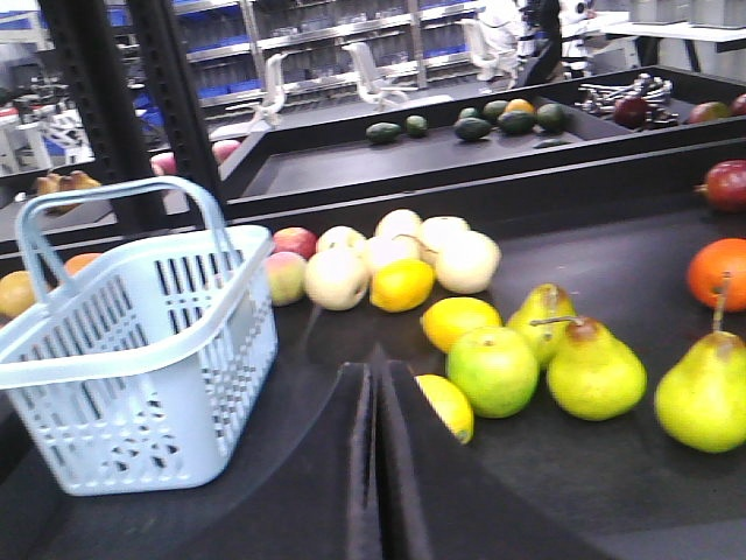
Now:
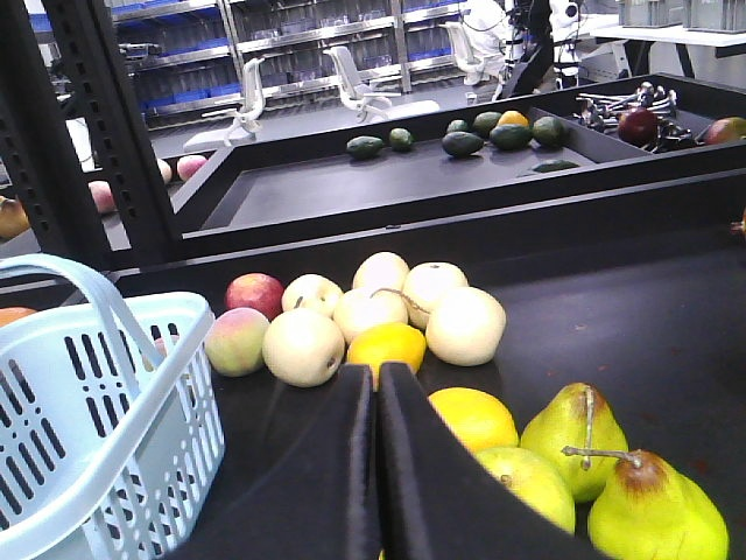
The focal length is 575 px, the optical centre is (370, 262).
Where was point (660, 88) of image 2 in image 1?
[656, 79]
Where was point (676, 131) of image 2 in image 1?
[664, 115]
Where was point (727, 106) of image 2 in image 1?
[712, 94]
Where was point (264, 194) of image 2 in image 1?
[293, 173]
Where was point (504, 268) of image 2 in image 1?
[503, 227]
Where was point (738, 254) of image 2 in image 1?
[700, 213]
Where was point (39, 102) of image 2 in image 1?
[113, 84]
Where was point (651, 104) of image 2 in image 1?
[646, 93]
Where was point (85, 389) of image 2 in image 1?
[168, 303]
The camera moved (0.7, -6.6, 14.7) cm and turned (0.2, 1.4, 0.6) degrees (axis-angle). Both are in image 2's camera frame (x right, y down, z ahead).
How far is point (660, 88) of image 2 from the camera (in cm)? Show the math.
Same point in image 1: (656, 79)
Lens distortion: small
Corrected for the turn = (656, 79) rotated by (-0.2, -1.4, -0.6) degrees = (636, 80)
Disparity in x = 636 - 660 = -24 px
Pixels from centre = 636 - 370 = 266 px
Depth = (focal length × move right - pixels from centre × move ahead) / disparity = (575 × 0.7 - 266 × 14.7) / (-24) = (402.5 - 3910.2) / (-24) = -3507.7 / (-24) = 146.2 cm
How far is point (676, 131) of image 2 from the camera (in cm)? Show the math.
Same point in image 1: (664, 115)
Lens distortion: small
Corrected for the turn = (664, 115) rotated by (-0.2, -1.4, -0.6) degrees = (645, 116)
Disparity in x = 645 - 676 = -31 px
Pixels from centre = 645 - 370 = 275 px
Depth = (focal length × move right - pixels from centre × move ahead) / disparity = (575 × 0.7 - 275 × 14.7) / (-31) = (402.5 - 4042.5) / (-31) = -3640 / (-31) = 117.4 cm
